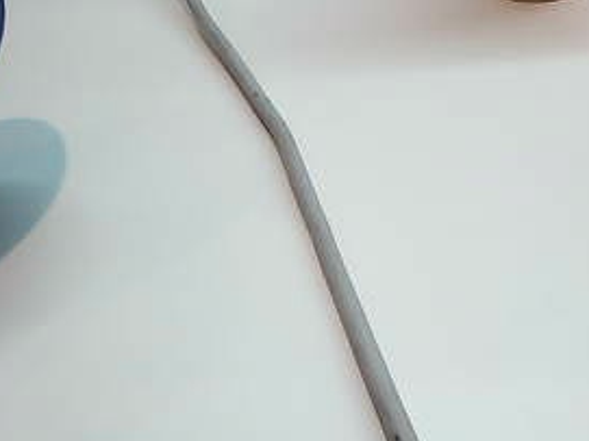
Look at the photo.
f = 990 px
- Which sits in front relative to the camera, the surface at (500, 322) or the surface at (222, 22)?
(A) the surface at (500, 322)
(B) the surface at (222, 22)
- A
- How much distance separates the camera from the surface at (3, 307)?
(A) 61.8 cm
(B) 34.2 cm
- B
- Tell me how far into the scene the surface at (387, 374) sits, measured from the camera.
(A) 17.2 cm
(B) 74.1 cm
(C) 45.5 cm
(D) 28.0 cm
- D
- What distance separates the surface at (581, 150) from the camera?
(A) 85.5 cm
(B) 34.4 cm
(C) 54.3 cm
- B
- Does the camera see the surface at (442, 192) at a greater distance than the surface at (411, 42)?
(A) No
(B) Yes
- A
